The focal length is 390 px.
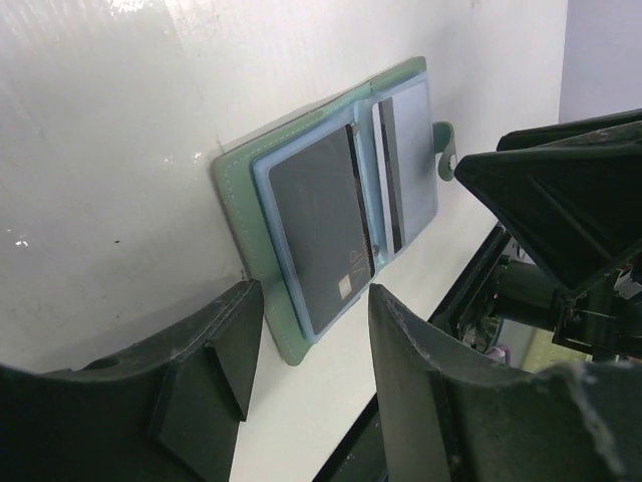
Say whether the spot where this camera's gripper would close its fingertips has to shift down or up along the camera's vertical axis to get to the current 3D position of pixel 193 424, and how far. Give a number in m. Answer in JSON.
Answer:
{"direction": "down", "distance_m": 0.020}

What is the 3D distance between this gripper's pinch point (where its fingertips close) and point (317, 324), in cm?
4.4

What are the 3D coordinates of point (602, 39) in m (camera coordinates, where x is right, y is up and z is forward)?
(0.345, 0.255, 0.483)

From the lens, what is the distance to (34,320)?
10.4 cm

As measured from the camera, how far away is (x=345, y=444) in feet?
0.82

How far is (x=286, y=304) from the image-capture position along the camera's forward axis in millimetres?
174

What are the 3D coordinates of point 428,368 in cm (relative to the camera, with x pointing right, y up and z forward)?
(1.8, -2.2, 7.0)

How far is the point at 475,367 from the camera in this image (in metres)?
0.07

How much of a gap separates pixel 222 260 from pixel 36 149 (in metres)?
0.07

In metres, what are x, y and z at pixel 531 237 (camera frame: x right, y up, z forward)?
(0.095, 0.003, 0.180)

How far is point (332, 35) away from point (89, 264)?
13.4 cm

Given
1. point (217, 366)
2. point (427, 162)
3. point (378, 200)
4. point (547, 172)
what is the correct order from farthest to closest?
point (427, 162), point (378, 200), point (547, 172), point (217, 366)

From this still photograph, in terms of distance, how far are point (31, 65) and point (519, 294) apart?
0.39 meters

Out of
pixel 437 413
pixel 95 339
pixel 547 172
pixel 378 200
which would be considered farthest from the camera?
pixel 378 200

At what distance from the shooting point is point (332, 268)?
18.6 centimetres

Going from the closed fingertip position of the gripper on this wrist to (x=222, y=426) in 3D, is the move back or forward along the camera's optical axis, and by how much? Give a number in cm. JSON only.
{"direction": "back", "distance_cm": 5.1}

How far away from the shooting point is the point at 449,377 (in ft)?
0.20

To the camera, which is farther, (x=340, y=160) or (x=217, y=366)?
(x=340, y=160)

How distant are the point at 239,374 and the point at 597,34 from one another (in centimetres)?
59.8

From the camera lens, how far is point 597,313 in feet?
1.06

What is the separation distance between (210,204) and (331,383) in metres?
0.13

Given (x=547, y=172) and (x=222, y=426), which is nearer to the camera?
(x=222, y=426)

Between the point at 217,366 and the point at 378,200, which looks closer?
the point at 217,366

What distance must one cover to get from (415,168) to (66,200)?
0.18 metres

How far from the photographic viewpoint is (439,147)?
24.6 cm

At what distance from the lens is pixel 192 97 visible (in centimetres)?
12.7

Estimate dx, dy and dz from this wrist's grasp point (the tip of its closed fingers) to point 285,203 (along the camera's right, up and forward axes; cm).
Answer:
(-1.1, 3.3, 0.6)
